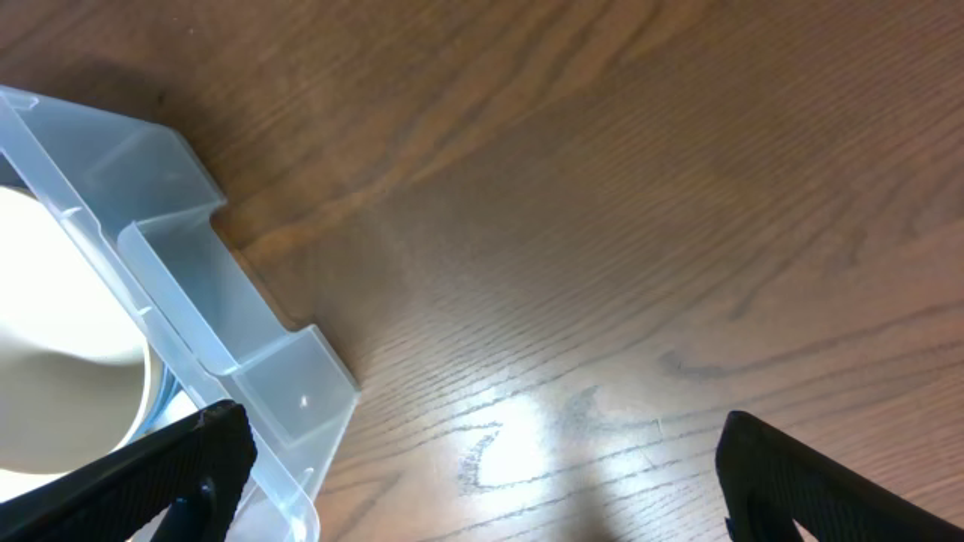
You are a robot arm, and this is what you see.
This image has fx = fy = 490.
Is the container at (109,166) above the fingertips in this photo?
yes

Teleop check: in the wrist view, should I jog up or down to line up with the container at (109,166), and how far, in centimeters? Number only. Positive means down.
-1.4

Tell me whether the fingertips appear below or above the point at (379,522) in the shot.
above

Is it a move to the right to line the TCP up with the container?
no

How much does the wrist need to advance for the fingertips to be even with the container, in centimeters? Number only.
18.5

